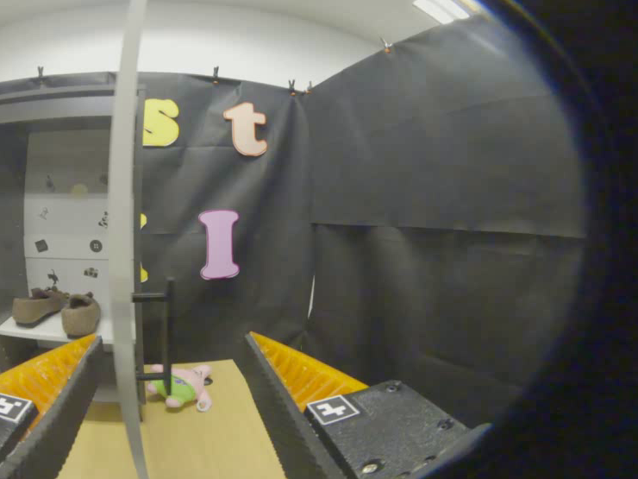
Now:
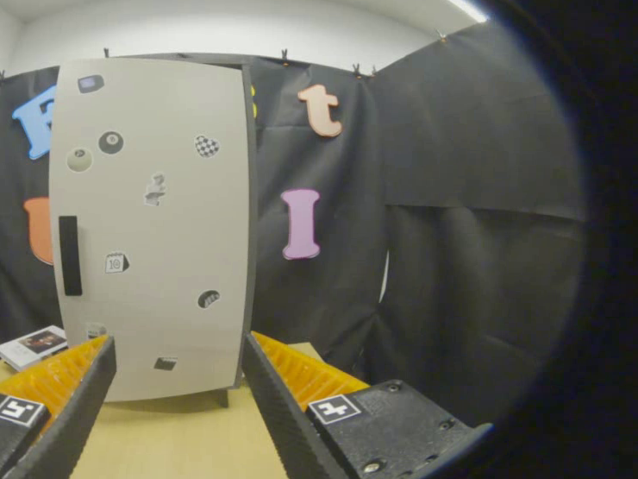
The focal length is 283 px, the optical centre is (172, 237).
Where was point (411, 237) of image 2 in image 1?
[337, 256]
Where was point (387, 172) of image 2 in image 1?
[315, 190]
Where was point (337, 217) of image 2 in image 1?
[259, 237]
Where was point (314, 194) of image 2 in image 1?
[233, 215]
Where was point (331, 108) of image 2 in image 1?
[257, 126]
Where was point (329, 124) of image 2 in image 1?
[254, 143]
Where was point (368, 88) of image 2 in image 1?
[301, 105]
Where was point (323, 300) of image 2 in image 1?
[245, 318]
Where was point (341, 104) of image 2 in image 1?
[269, 122]
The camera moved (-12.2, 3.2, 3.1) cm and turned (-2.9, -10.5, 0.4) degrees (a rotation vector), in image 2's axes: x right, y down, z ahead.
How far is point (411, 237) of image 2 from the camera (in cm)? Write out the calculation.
In image 1: (337, 256)
Lens distortion: too large to triangulate
Depth by eye: about 83.1 cm
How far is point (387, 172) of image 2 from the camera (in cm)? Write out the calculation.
In image 1: (315, 190)
Lens distortion: too large to triangulate
Depth by eye: about 94.7 cm
